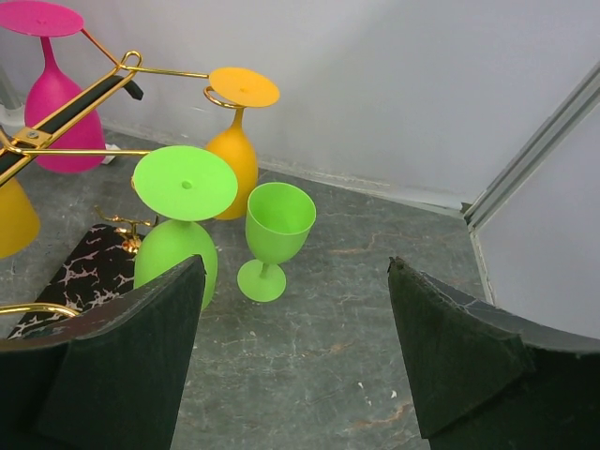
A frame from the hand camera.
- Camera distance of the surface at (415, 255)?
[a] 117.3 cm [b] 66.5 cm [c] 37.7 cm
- b
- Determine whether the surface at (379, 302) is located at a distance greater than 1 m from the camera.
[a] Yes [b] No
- b
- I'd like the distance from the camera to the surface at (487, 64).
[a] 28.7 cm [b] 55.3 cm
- b
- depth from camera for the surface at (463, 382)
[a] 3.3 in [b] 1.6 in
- a
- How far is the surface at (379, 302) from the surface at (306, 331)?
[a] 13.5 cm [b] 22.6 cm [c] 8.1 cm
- a
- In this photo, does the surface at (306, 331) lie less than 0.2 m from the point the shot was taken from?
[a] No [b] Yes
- a
